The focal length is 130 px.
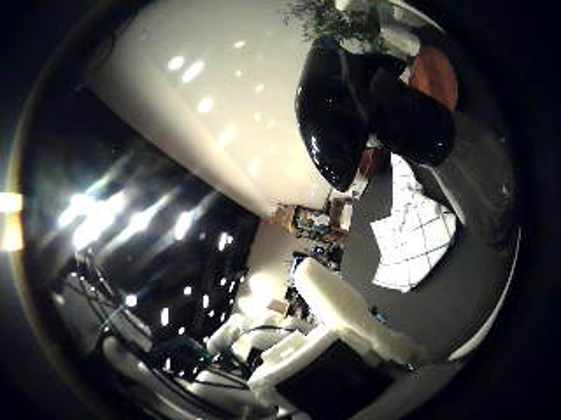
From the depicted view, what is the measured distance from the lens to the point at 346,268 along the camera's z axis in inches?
27.30

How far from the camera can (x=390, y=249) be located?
0.325m

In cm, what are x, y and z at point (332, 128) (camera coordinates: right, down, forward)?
(1.6, -2.4, 3.6)

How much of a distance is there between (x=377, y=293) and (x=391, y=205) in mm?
309

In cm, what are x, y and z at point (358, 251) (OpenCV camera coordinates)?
(40.8, 22.6, 61.2)

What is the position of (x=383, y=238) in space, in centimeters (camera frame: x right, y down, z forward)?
(36.9, 11.2, 39.5)

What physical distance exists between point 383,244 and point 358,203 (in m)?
0.503

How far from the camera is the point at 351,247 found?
734mm

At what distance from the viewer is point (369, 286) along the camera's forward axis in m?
0.387

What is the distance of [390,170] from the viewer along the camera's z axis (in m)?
0.455

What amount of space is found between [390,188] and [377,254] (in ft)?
0.874

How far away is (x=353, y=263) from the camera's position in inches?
24.46

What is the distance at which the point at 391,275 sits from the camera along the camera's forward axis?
0.264 metres

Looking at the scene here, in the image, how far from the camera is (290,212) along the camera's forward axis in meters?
2.788

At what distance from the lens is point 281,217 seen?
9.500 ft
